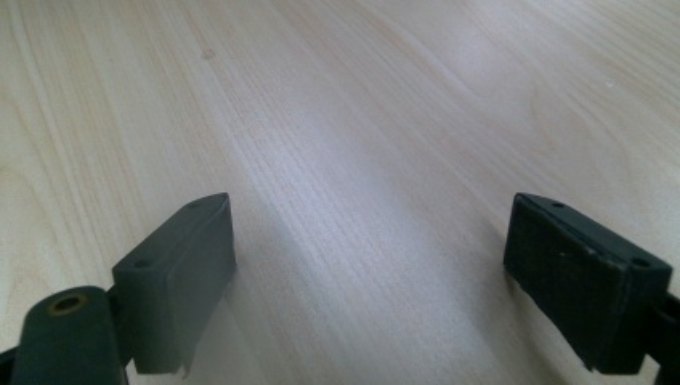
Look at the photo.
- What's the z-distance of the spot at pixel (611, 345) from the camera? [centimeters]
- ~6.1 centimeters
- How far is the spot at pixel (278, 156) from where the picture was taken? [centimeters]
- ~12.3 centimeters
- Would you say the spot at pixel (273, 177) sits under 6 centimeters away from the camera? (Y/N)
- N
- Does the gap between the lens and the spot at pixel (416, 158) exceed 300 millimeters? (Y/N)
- N
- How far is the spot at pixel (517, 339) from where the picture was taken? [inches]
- ~3.7 inches
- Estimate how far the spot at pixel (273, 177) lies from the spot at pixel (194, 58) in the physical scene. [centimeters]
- ~7.0 centimeters
